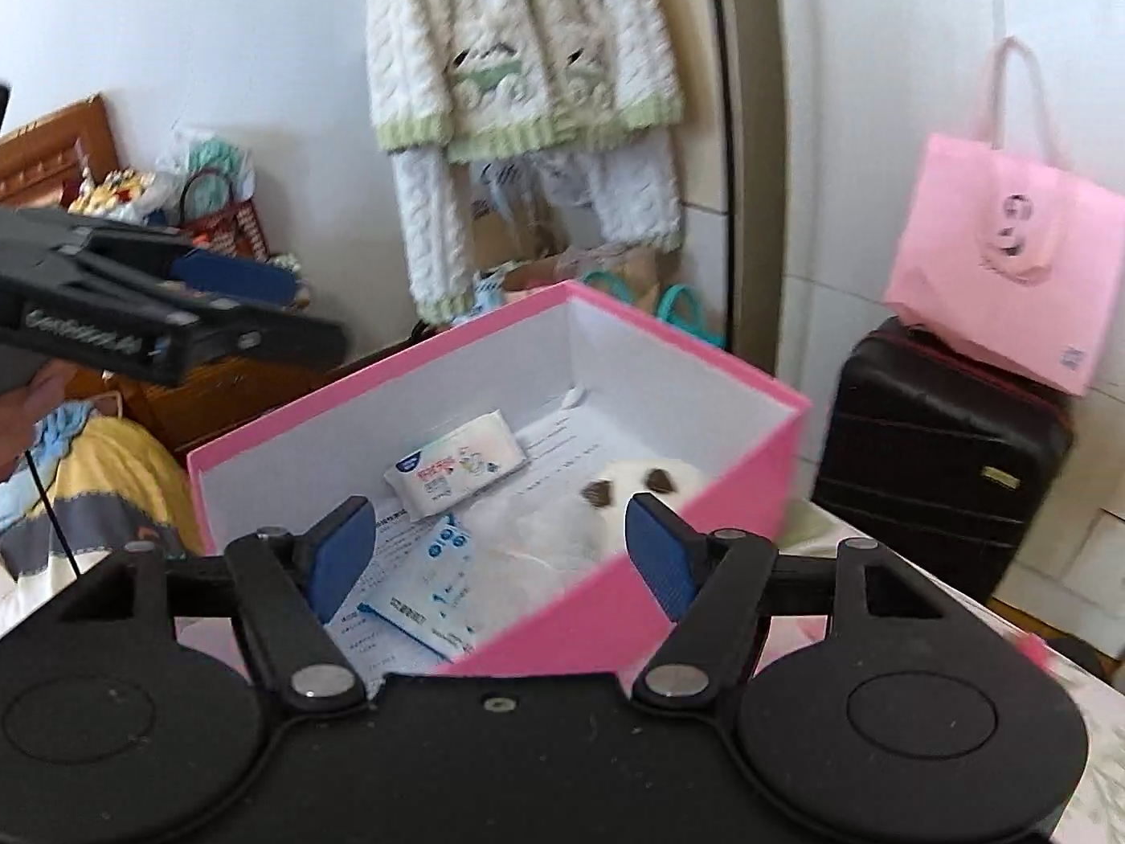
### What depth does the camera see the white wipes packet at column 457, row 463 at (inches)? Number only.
15.7

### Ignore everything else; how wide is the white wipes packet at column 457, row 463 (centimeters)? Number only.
4.5

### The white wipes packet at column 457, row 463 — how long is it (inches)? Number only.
3.6

